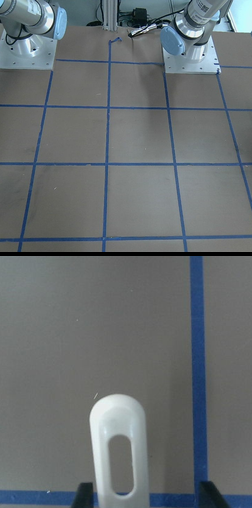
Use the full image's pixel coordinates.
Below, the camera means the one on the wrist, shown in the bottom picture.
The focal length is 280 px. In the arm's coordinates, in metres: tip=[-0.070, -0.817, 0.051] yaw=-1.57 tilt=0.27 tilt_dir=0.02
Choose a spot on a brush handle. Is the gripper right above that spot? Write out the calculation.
Brush handle: pixel (118, 461)
Where the gripper would land: (143, 488)
Offset right in the image ≈ -0.016 m
Offset up in the image ≈ 0.018 m
Image right, in the arm's axes = (cos(yaw), sin(yaw)) = (cos(-1.57), sin(-1.57)) = (0.001, -1.000)
Image up, in the arm's axes = (-sin(yaw), cos(yaw)) = (1.000, 0.001)
Move = offset right × image right + offset up × image up = -0.016 × (0.001, -1.000) + 0.018 × (1.000, 0.001) = (0.018, 0.016) m
Goal = tip + move = (-0.070, -0.817) + (0.018, 0.016) = (-0.052, -0.801) m
Length of the move = √(0.018² + 0.016²) = 0.024 m
Lined up (within 0.02 m)? 0.024 ≥ 0.02, so no
